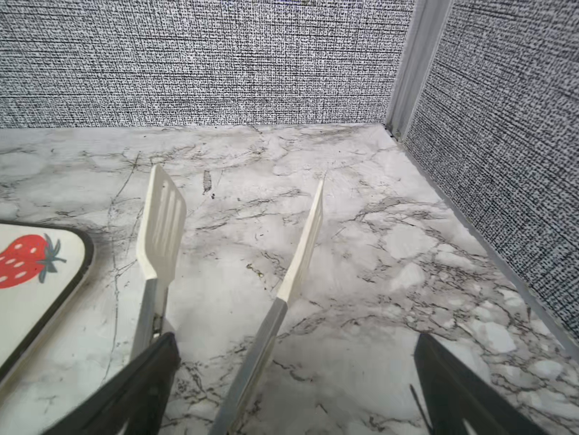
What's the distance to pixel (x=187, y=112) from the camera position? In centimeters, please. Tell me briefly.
The estimated depth of pixel (x=187, y=112) from the camera is 42.7 cm.
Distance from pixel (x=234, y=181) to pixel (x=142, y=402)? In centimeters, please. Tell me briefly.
Pixel (x=234, y=181) lies at a distance from pixel (x=142, y=402) of about 25.5 cm.
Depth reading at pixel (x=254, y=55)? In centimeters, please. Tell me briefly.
Relative to the camera, pixel (x=254, y=55) sits at a depth of 38.9 cm.
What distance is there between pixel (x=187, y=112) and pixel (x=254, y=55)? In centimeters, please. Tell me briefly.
The direct distance between pixel (x=187, y=112) and pixel (x=254, y=55) works out to 14.5 cm.
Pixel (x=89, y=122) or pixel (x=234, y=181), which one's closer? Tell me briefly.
Between pixel (x=234, y=181) and pixel (x=89, y=122), the one more in the foreground is pixel (x=234, y=181).
